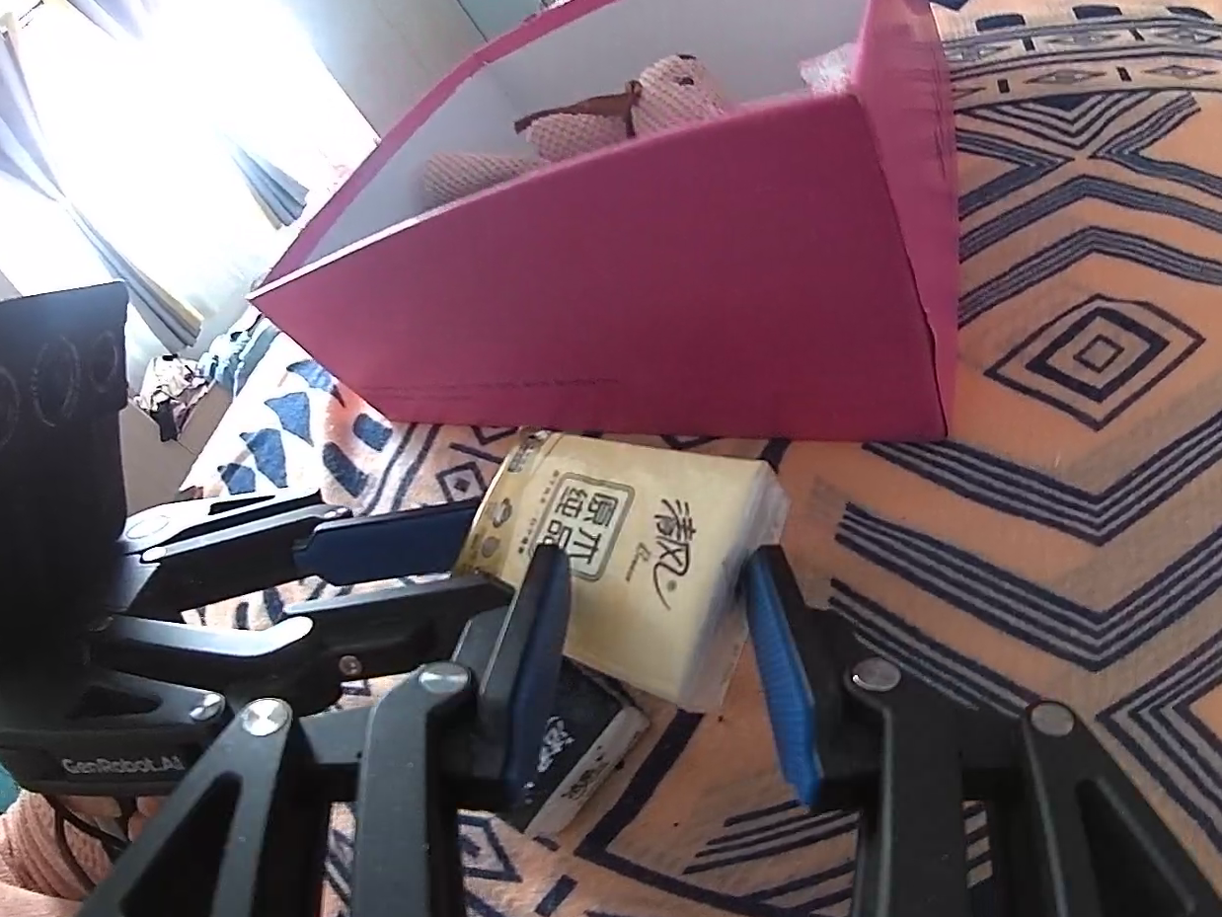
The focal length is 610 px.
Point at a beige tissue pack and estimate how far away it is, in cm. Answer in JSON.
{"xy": [629, 552], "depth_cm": 12.4}
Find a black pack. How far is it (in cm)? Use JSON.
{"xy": [570, 749], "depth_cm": 13.6}
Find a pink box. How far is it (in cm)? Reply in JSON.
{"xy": [658, 285], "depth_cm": 13.9}
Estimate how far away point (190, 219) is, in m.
1.774
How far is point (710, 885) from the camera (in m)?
0.113
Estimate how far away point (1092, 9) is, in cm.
22.3
